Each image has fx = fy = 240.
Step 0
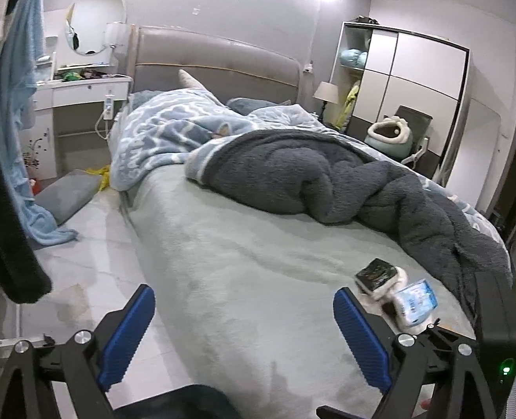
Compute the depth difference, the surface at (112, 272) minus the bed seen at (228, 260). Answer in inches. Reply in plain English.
Behind the bed seen at (228, 260), at a greater camera distance, sits the surface at (112, 272), by 15.6 inches.
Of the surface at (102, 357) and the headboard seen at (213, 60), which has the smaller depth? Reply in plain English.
Weighing the surface at (102, 357) against the headboard seen at (213, 60) for camera distance, the nearer is the surface at (102, 357).
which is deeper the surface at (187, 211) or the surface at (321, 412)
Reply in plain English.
Looking at the surface at (187, 211) and the surface at (321, 412), the one further back is the surface at (187, 211).
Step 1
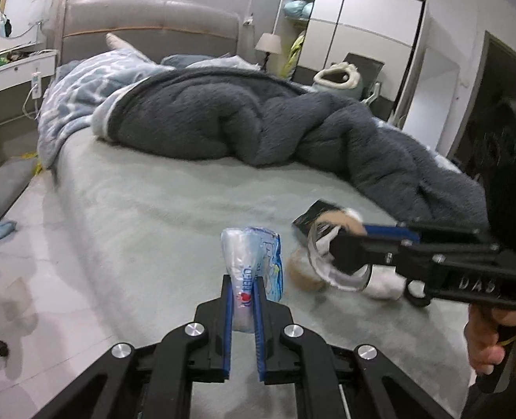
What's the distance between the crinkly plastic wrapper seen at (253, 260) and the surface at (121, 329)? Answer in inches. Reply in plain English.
In the real scene, the crinkly plastic wrapper seen at (253, 260) and the surface at (121, 329) are separated by 8.8 inches, point to point.
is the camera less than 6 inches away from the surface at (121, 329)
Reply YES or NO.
NO
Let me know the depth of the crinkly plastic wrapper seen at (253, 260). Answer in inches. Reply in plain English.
The distance between the lens and the crinkly plastic wrapper seen at (253, 260) is 4.5 inches.
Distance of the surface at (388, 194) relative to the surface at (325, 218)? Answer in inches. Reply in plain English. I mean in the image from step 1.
Going straight from the surface at (325, 218) to the surface at (388, 194) covers 13.8 inches.
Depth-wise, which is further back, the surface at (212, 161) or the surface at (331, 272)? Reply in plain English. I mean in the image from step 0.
Of the two, the surface at (212, 161) and the surface at (331, 272), the farther is the surface at (212, 161).
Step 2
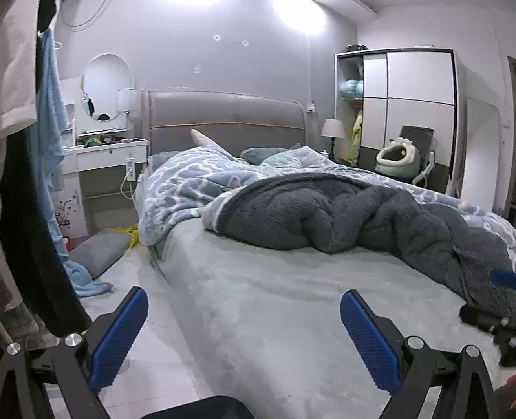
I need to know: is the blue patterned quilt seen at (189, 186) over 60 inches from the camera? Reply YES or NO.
NO
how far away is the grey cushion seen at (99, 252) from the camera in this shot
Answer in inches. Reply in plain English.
The photo places the grey cushion seen at (99, 252) at a depth of 45.5 inches.
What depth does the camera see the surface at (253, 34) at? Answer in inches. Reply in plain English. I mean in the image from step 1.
The camera is separated from the surface at (253, 34) by 76.5 inches.
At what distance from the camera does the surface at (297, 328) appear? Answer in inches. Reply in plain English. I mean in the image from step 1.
The distance between the lens and the surface at (297, 328) is 3.0 inches.
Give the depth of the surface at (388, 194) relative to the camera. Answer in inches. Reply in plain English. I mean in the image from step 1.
Relative to the camera, the surface at (388, 194) sits at a depth of 16.7 inches.
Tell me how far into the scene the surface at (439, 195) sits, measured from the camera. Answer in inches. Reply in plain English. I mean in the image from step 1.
The surface at (439, 195) has a depth from the camera of 13.4 inches.
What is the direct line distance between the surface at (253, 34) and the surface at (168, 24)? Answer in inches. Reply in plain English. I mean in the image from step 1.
distance from the surface at (253, 34) to the surface at (168, 24) is roughly 38.8 inches
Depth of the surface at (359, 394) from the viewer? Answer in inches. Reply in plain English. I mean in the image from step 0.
The depth of the surface at (359, 394) is 7.8 inches.
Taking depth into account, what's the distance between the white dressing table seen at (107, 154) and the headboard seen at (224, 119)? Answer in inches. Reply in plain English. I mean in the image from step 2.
The segment joining the white dressing table seen at (107, 154) and the headboard seen at (224, 119) has a length of 37.2 inches.
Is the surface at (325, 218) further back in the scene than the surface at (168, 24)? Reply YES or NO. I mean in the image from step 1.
NO
